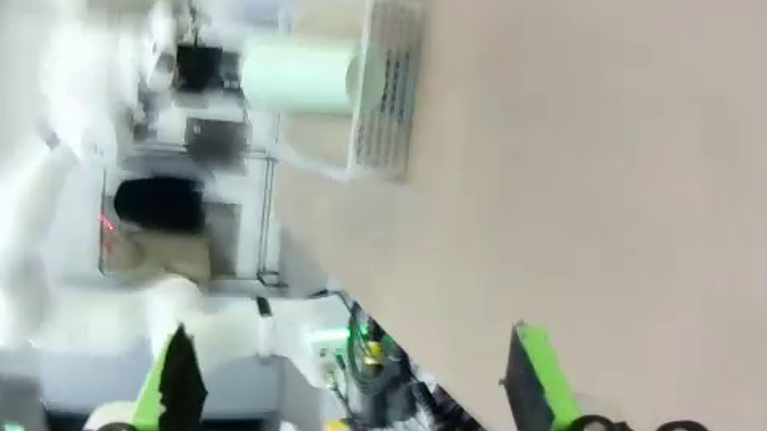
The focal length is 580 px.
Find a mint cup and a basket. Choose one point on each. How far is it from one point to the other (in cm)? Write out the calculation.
Mint cup: at (298, 73), depth ≈ 61.4 cm
Basket: at (379, 91), depth ≈ 59.0 cm
Gap in the image plane ≈ 8.8 cm
Depth gap = 61.4 - 59.0 = 2.4 cm
Distance = sqrt(gap in the image plane^2 + depth gap^2) = sqrt(8.8^2 + 2.4^2) = 9.1 cm
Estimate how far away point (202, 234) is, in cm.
399.5
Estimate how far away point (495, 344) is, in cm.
44.1
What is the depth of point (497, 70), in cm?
46.9
